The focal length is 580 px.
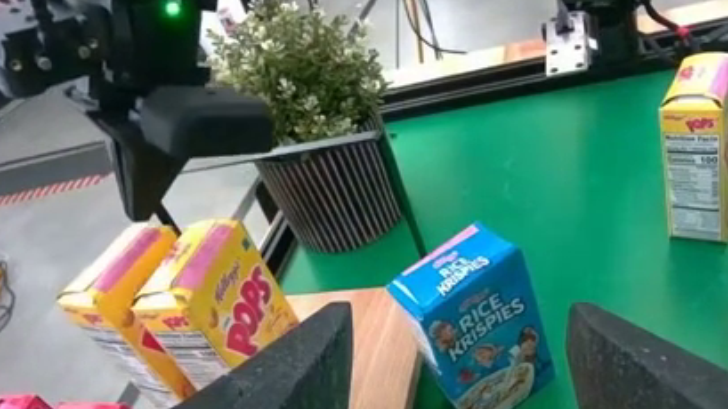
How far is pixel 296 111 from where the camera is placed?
0.496 metres

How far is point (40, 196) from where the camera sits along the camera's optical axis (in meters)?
3.456

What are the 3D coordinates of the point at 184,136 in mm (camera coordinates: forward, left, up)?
(282, 85, 32)

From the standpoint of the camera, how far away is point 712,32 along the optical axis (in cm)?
63.3

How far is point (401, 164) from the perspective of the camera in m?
0.681

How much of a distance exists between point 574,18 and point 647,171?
0.336 metres

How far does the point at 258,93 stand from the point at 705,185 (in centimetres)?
35.5

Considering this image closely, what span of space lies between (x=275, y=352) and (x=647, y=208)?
1.548 ft

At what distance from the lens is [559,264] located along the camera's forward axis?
0.465 meters

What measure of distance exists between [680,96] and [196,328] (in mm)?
344

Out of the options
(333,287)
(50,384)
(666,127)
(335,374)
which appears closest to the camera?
(335,374)

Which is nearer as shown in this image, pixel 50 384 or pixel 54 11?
pixel 54 11

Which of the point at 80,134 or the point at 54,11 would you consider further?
the point at 80,134

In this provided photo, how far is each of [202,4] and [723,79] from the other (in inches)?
13.39

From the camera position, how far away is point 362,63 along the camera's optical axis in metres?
0.519

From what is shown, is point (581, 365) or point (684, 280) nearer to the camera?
point (581, 365)

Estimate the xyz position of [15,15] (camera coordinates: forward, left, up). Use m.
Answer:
(0.296, 0.169, 0.092)

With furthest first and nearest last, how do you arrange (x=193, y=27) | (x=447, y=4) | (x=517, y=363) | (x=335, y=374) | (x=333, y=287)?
(x=447, y=4) > (x=333, y=287) > (x=517, y=363) > (x=193, y=27) > (x=335, y=374)

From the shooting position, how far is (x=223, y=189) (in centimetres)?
268.4

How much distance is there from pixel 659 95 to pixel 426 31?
0.866 meters

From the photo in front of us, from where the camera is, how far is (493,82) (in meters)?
0.748

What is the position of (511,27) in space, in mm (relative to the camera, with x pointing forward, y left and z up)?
(3016, -782, 932)

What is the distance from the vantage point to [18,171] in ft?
12.921
